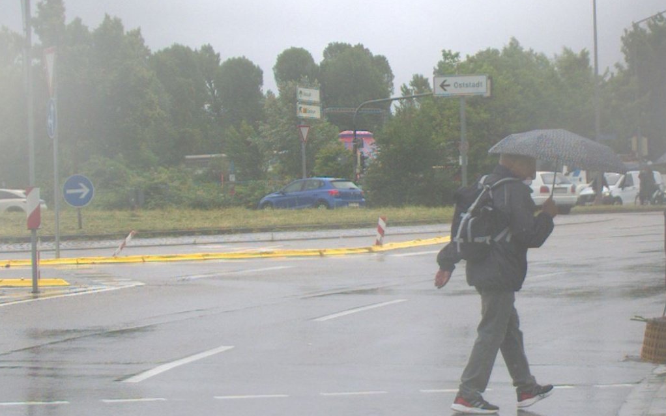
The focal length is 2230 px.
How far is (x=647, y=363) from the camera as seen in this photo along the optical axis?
1469cm

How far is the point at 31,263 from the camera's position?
32.4 meters

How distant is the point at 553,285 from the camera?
1385 cm

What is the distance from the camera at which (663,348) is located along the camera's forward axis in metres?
14.9

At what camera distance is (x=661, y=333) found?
48.8 feet

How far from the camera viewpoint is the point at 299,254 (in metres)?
34.2

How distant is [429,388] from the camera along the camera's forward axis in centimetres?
5105

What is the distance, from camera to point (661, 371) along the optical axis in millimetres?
14809

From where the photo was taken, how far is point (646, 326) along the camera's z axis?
14.7 m
